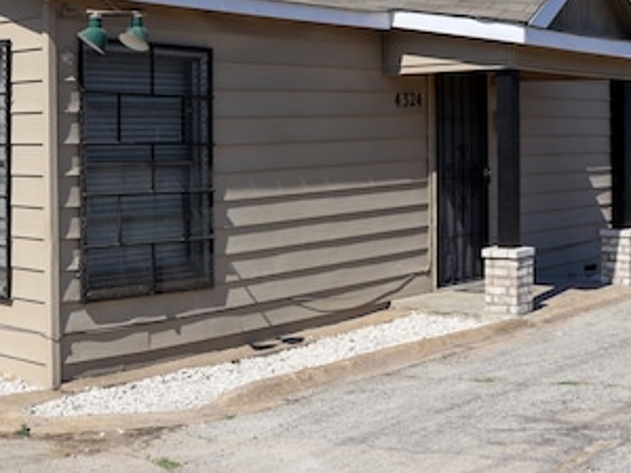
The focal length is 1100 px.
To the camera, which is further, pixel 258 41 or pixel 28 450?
pixel 258 41

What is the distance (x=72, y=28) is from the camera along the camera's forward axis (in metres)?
7.76

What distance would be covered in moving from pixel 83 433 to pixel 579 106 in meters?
8.89

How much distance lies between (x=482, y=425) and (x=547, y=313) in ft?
12.7

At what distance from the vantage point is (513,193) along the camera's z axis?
10481 millimetres

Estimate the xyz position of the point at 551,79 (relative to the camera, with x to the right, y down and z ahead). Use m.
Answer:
(2.63, -1.77, 12.59)

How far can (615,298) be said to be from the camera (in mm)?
11468

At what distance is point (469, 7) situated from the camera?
10.4 m

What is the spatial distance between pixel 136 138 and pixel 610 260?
630cm

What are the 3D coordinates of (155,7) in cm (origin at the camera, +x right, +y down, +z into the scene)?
(-122, -175, 826)

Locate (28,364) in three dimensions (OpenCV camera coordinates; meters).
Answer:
(-2.10, 0.94, 7.96)

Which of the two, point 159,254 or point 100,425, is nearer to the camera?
point 100,425

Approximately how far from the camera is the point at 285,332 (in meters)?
9.73

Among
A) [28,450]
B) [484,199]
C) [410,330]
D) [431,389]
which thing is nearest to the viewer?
[28,450]

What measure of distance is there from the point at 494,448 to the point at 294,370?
2.51m

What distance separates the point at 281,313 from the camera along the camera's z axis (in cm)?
966

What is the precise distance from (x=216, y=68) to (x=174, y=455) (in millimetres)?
3582

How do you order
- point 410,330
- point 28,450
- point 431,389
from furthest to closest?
point 410,330 → point 431,389 → point 28,450

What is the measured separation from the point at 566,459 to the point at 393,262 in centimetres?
493

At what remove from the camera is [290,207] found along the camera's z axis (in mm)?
9656

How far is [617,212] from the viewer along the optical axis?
13.3 m

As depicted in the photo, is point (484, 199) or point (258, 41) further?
point (484, 199)

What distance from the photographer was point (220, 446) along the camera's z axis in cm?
658
